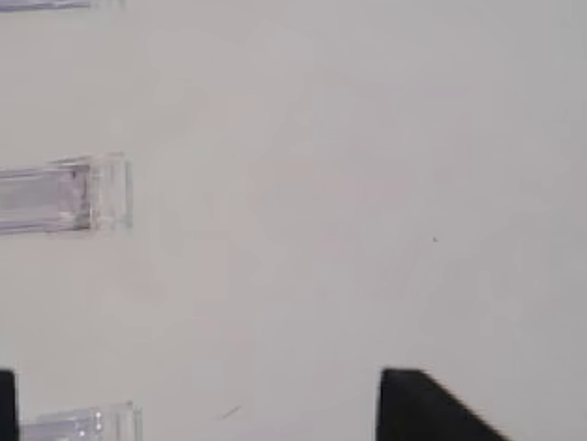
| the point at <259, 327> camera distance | 37 cm. |
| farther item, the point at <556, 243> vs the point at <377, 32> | The point at <377, 32>. |
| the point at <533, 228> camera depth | 40 cm. |
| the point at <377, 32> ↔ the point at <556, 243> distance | 15 cm. |
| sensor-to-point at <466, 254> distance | 39 cm. |
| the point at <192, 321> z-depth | 36 cm. |
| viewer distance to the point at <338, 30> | 48 cm. |
